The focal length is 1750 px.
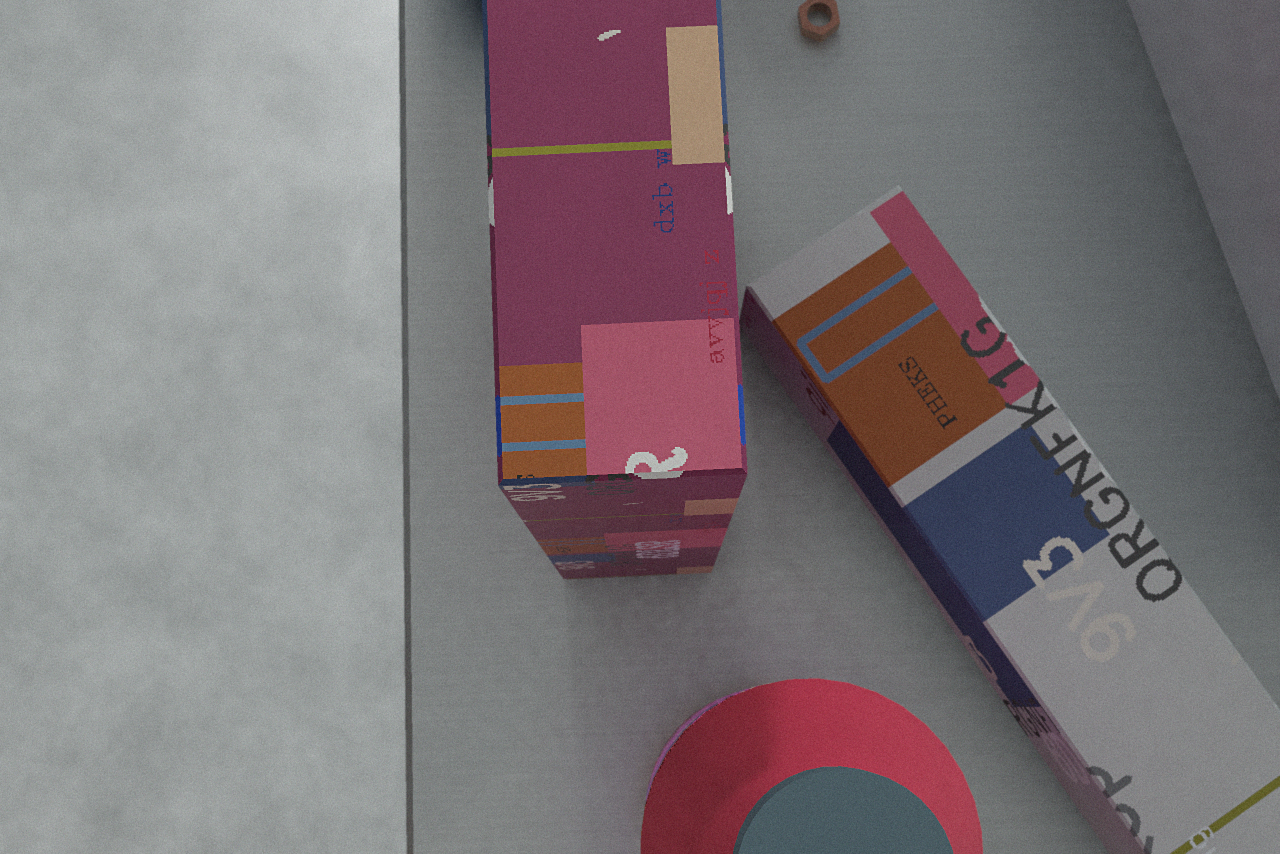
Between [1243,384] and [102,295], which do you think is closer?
[1243,384]

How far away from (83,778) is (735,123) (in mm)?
868

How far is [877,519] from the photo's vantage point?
0.419m

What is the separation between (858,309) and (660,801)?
0.143 m

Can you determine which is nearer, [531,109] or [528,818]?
[531,109]

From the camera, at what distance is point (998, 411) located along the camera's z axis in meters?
0.386

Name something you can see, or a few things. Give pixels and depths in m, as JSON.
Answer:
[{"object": "nut", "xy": [818, 30], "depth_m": 0.438}]

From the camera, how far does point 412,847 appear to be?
1.350 ft

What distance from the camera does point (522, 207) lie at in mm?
254

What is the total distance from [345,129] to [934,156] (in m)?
0.845

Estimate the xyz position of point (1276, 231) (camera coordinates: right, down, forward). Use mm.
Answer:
(145, -45, 399)

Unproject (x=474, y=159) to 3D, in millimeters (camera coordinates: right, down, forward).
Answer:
(-41, -67, 438)

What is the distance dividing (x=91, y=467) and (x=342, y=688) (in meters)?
0.229

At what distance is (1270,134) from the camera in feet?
1.269

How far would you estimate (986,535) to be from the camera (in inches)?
15.03

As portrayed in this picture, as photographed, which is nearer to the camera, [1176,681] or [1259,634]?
[1176,681]

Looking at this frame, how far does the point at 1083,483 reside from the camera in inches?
15.10

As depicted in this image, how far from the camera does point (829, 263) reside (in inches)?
15.44
